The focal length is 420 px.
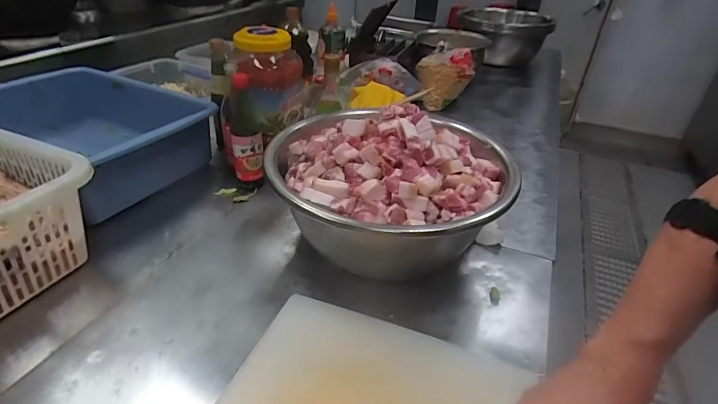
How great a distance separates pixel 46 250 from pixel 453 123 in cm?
72.1

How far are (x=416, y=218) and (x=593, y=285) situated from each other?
1.78 metres

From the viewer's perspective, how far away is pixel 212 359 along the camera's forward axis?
1.846 ft

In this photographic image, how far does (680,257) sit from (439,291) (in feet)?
1.29

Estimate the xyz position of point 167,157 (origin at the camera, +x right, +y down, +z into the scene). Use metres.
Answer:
(-0.402, -0.093, 0.880)

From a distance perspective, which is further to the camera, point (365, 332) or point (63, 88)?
point (63, 88)

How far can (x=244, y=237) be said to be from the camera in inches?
30.84

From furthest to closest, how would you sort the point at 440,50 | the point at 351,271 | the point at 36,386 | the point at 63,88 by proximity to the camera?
the point at 440,50 > the point at 63,88 > the point at 351,271 > the point at 36,386

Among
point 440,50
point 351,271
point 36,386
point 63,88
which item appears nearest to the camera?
point 36,386

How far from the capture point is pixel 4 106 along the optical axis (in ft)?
3.28

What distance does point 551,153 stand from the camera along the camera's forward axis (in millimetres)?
1132

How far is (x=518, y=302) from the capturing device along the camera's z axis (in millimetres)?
692

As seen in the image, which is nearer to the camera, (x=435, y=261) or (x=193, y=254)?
(x=435, y=261)

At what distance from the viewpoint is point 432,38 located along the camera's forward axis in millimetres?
1560

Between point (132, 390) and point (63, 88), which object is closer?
point (132, 390)

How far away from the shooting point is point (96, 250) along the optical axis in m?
0.73

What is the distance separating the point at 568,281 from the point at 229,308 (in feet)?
6.14

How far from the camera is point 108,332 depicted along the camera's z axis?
0.58m

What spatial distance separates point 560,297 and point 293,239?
63.58 inches

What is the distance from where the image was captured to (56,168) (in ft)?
2.16

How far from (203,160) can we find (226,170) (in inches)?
2.22

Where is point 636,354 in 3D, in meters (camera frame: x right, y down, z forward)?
(0.194, 0.107, 0.294)

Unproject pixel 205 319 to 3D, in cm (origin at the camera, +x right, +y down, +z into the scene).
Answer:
(-22.3, 17.0, 60.6)
